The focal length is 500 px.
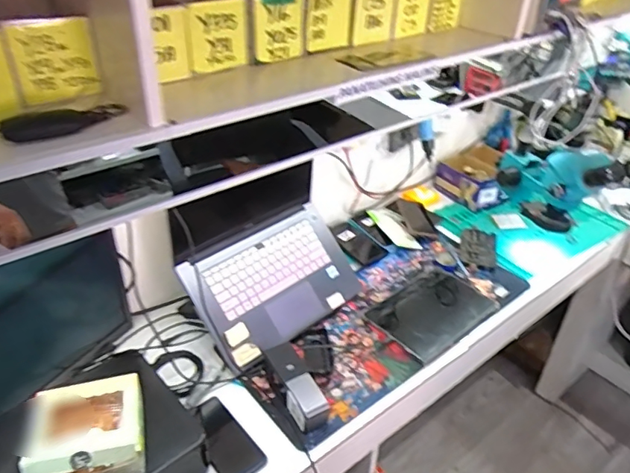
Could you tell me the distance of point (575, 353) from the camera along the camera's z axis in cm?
184.0

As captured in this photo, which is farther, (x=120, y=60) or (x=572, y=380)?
(x=572, y=380)

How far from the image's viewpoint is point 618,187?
4.745 feet

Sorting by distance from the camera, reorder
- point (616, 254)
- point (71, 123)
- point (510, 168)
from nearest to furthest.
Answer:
1. point (71, 123)
2. point (510, 168)
3. point (616, 254)

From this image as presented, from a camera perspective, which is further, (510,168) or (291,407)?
(510,168)

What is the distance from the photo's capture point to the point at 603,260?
1357 millimetres

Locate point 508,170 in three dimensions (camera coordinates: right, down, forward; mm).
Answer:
(470, -160, 1228)

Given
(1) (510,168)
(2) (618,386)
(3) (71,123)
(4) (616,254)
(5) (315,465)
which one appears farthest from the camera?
(2) (618,386)

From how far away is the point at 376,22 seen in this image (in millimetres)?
852

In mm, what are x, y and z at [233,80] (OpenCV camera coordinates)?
(-117, -225, 725)

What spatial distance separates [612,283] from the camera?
155.5 cm

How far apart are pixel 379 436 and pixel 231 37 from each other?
71.2 cm

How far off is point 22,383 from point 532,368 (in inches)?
60.50

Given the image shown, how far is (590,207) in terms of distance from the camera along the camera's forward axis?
1.449 m

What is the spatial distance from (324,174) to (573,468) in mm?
1228

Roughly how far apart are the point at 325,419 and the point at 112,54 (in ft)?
2.088

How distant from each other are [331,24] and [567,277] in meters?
0.840

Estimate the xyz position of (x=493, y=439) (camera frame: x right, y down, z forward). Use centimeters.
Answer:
(59.3, 67.4, 168.0)

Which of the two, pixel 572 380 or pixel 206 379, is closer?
pixel 206 379

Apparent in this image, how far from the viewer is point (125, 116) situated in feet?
1.824

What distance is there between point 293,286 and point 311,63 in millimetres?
436

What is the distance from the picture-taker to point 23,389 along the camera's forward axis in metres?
0.822

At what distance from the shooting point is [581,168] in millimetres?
1098
